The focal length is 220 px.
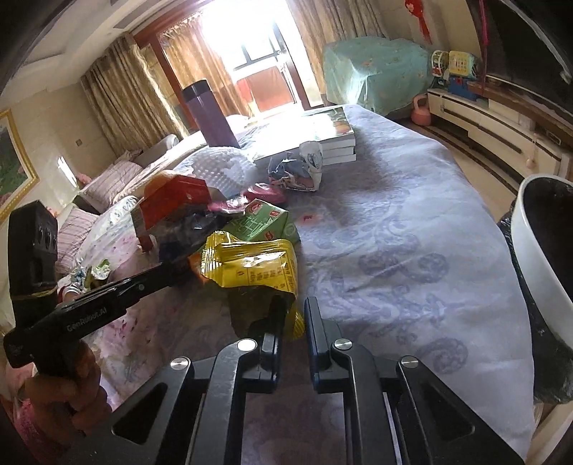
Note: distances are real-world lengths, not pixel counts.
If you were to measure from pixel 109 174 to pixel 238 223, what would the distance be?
2.48 m

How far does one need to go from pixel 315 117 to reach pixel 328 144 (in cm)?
14.0

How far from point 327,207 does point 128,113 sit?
291.0cm

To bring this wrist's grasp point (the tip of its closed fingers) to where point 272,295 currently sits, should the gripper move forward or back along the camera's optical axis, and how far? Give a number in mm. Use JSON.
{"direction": "back", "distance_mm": 25}

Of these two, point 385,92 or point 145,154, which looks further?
point 145,154

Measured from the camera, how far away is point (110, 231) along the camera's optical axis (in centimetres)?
47.0

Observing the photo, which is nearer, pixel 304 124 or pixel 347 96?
pixel 304 124

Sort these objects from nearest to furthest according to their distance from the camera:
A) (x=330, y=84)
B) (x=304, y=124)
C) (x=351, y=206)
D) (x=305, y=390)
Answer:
(x=305, y=390)
(x=351, y=206)
(x=304, y=124)
(x=330, y=84)

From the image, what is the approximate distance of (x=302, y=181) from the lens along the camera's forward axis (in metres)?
0.23

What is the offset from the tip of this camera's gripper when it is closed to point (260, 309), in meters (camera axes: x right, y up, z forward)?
(-0.016, 0.005, -0.025)

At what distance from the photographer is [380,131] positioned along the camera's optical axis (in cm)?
29.4

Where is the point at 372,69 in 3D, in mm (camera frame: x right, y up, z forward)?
(615, 1338, 1190)

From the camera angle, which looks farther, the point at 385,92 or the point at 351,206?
the point at 385,92

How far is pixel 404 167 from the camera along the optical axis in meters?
0.21

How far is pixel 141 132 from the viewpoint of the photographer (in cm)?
195.3

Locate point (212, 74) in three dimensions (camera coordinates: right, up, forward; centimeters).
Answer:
(-123.5, 269.5, 254.0)

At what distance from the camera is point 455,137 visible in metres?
1.08

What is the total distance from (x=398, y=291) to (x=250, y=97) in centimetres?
383.5

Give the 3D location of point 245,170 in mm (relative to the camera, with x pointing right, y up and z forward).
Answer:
(-58, 95, 264)

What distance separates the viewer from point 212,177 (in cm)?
24.9

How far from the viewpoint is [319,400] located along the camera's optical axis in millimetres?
97

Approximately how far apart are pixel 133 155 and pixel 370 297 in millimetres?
2934

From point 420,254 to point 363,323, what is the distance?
6.1 centimetres

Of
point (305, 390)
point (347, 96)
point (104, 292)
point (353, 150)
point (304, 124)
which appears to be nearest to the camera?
point (305, 390)

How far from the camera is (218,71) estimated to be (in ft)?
8.30

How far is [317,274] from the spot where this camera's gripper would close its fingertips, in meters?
0.03

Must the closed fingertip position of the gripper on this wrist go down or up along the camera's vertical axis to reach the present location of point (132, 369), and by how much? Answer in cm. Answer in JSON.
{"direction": "down", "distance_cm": 7.9}
